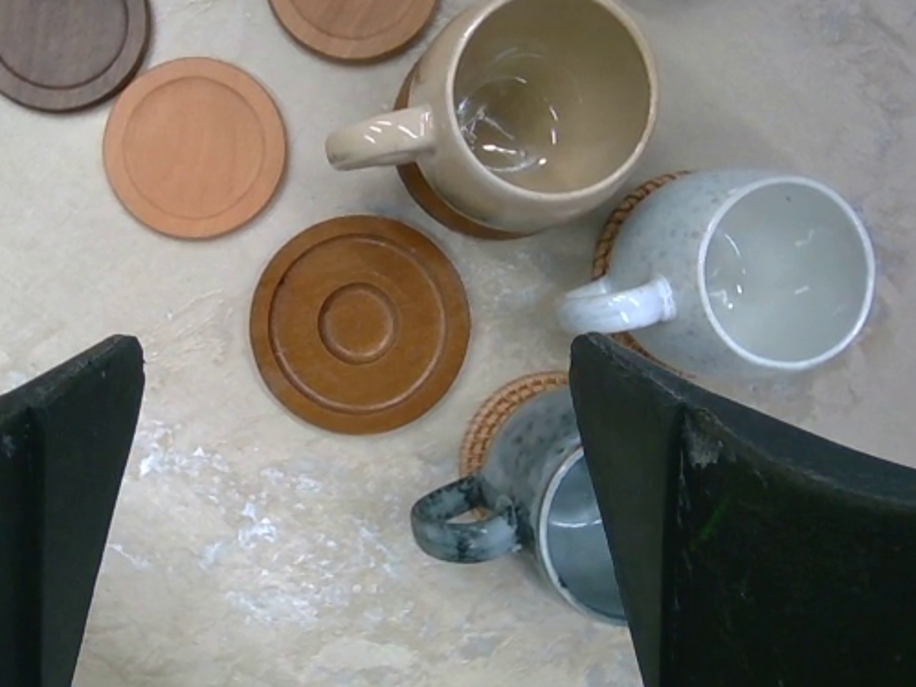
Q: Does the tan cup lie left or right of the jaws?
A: right
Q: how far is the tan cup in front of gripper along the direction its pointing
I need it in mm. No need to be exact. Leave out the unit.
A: 203
